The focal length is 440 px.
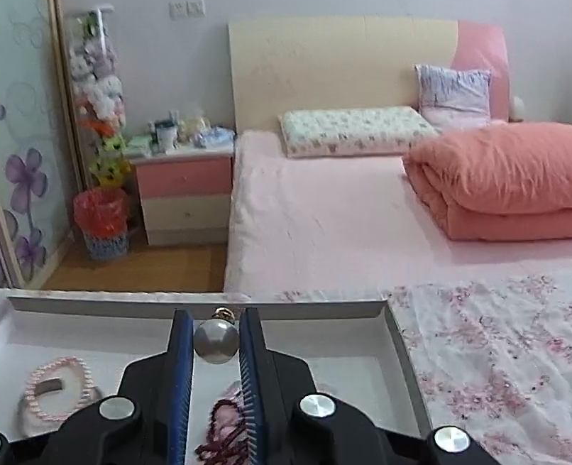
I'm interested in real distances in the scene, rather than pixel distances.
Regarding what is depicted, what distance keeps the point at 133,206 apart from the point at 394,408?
200.6cm

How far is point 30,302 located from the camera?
332mm

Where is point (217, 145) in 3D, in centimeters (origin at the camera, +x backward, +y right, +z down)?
(-193.9, -30.5, -39.1)

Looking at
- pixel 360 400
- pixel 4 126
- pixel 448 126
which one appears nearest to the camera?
pixel 360 400

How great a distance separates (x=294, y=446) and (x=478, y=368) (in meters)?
0.280

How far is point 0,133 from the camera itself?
141.9 cm

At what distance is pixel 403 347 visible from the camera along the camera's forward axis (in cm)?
28.4

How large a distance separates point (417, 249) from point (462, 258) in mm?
122

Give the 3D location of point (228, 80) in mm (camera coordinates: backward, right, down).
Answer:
(-2099, -277, -763)

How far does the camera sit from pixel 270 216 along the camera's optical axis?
1.306 meters

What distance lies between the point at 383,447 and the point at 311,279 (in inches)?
36.72

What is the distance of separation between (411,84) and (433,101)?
0.523ft

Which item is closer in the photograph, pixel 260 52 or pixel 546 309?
pixel 546 309

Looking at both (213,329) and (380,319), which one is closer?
(213,329)

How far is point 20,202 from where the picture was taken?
5.177ft

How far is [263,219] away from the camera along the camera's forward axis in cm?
128.5

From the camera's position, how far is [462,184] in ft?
3.427

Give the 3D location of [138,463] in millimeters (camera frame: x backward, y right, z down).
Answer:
(-66, -24, 41)

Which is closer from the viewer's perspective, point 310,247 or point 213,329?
point 213,329

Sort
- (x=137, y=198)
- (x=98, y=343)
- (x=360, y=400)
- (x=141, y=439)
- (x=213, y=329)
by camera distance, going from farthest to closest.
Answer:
(x=137, y=198), (x=98, y=343), (x=360, y=400), (x=213, y=329), (x=141, y=439)

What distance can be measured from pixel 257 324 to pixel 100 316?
269 millimetres

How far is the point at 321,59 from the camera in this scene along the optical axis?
6.612 feet

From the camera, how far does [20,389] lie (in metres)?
0.274
